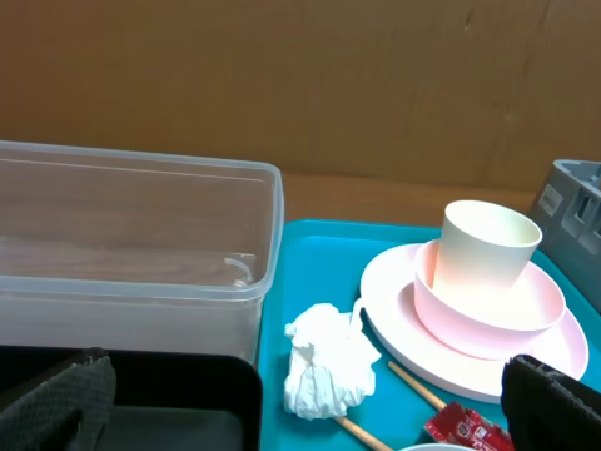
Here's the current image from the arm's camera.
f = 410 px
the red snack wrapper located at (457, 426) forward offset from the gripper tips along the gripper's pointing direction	9.1 cm
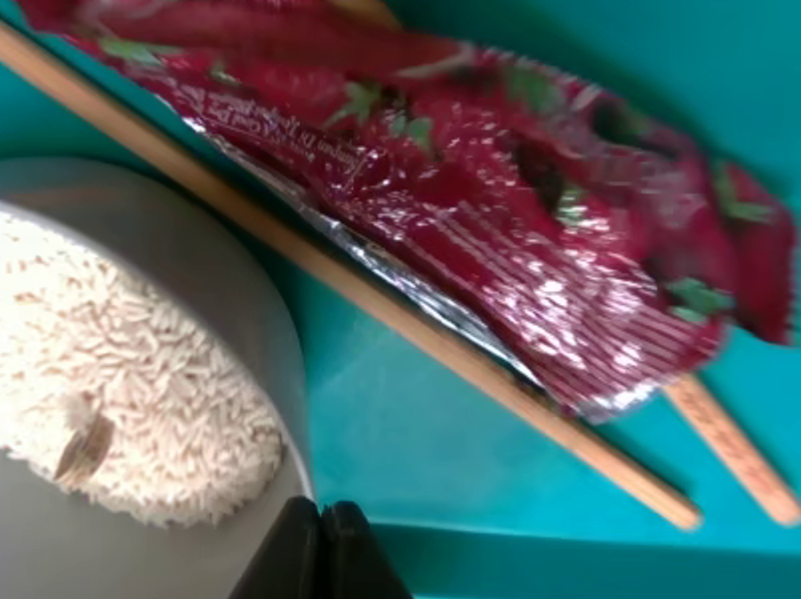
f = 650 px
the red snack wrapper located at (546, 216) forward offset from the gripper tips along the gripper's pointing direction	2.6 cm
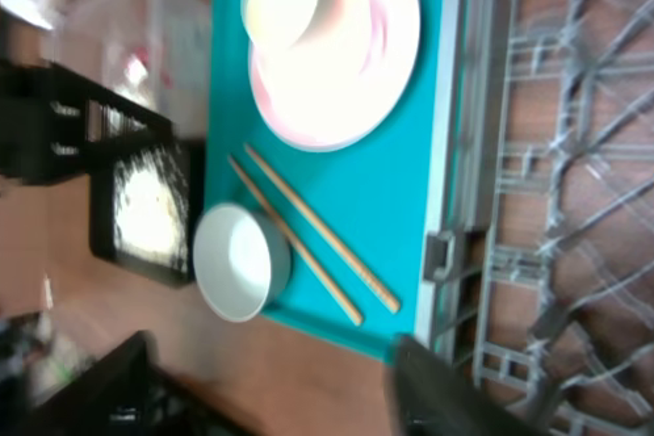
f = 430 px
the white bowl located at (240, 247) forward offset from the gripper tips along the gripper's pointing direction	35.1 cm
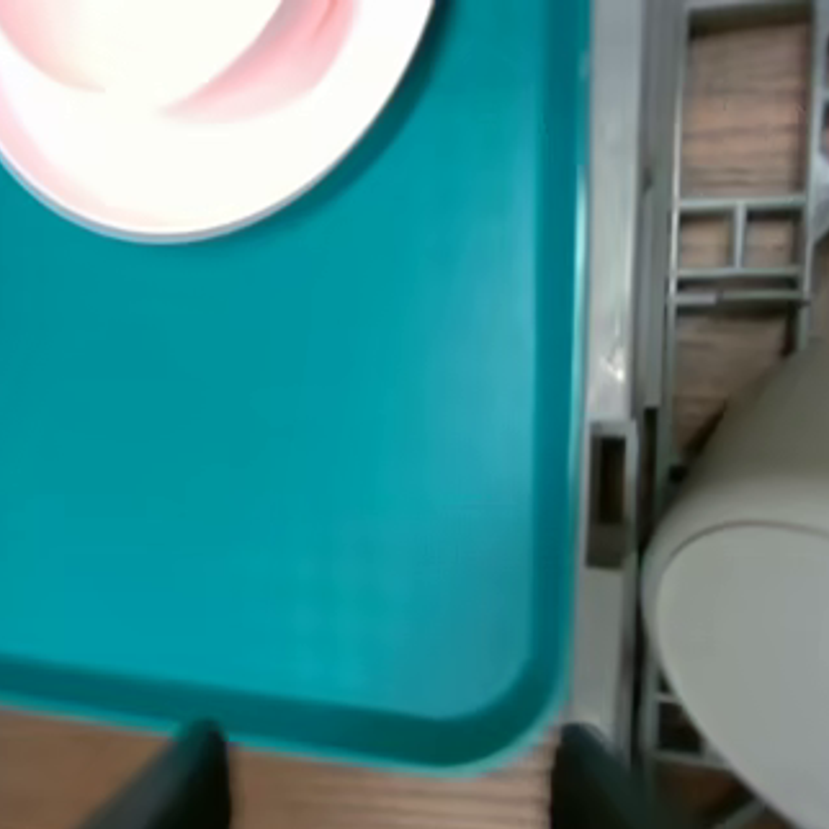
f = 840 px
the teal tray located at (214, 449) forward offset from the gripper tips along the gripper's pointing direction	20.6 cm
